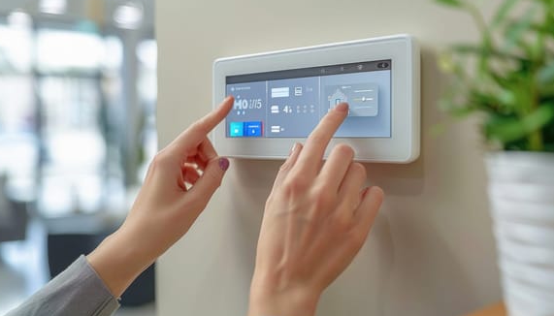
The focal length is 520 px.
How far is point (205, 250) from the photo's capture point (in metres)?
0.77

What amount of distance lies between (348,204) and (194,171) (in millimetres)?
287

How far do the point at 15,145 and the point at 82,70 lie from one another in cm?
105

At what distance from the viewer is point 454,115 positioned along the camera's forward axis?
32 centimetres

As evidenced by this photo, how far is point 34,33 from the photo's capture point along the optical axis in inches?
210

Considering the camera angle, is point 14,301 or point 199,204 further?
point 14,301

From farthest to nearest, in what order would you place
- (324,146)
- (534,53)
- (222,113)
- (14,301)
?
1. (14,301)
2. (222,113)
3. (324,146)
4. (534,53)

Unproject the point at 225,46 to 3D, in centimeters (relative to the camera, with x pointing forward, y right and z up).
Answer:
(72, -7, 15)

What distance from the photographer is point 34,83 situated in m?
5.33

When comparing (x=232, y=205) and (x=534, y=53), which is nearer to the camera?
(x=534, y=53)

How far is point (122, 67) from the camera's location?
5.90m

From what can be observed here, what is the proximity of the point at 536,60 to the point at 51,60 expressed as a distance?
5.80 meters

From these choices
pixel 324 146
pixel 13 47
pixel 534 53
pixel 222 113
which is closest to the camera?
pixel 534 53

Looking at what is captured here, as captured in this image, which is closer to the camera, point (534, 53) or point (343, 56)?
point (534, 53)

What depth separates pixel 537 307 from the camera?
0.30 metres

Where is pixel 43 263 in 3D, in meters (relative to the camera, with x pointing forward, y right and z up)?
(4.59, -2.03, -0.91)

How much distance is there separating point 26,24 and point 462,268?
5.69 m

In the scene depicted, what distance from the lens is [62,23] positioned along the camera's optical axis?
5.46 m

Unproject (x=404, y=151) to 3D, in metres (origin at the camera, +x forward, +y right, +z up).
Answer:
(0.51, 0.13, 0.01)

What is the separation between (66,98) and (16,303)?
251 centimetres

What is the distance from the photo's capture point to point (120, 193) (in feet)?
18.5

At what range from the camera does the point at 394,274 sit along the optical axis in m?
0.56

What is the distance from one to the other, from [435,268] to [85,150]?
5.50 metres
